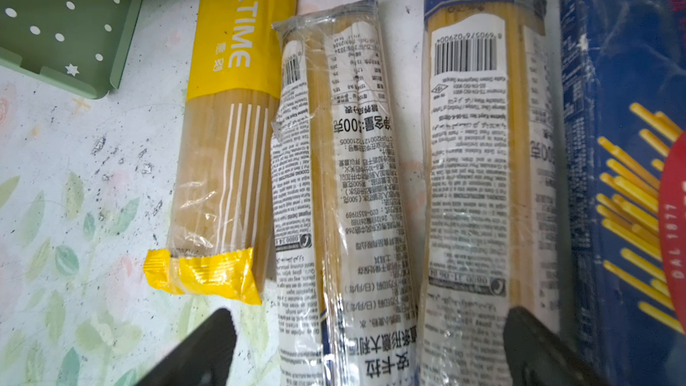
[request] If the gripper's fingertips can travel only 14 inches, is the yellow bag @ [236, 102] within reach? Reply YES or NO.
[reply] YES.
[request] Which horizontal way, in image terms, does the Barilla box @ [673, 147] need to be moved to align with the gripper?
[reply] left
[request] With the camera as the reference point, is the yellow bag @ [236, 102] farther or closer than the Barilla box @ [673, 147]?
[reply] farther
